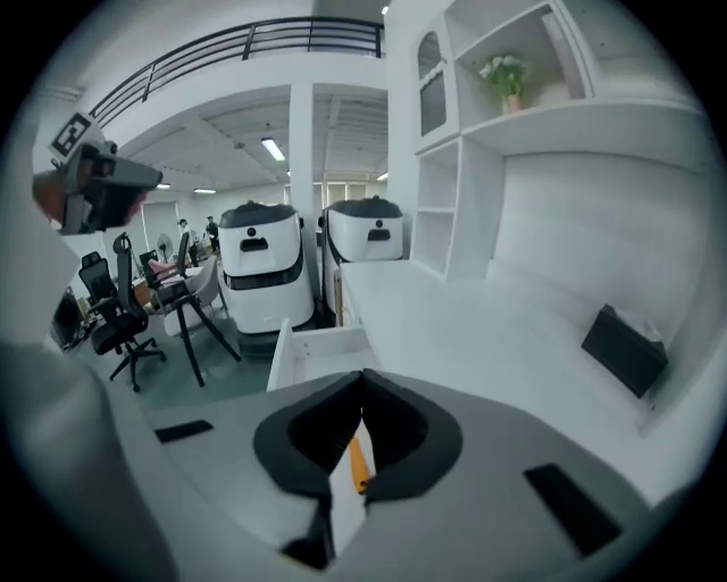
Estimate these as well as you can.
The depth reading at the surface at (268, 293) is 0.985m.
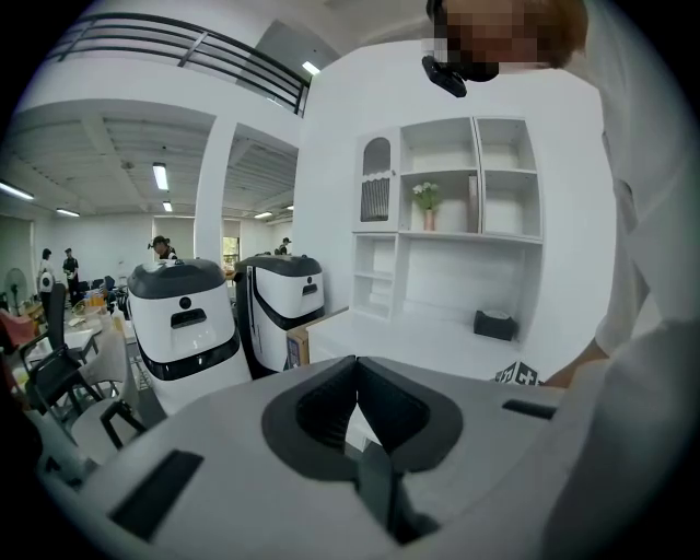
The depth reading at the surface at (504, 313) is 0.684m.
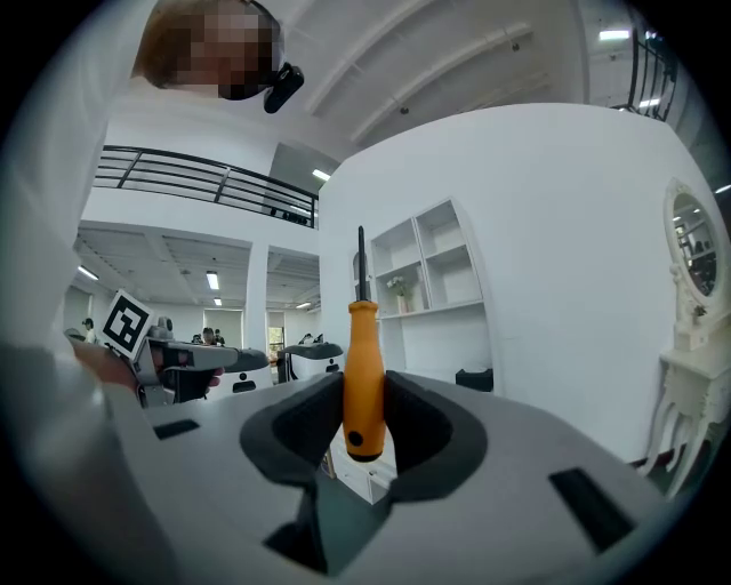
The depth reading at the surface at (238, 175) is 2.009m.
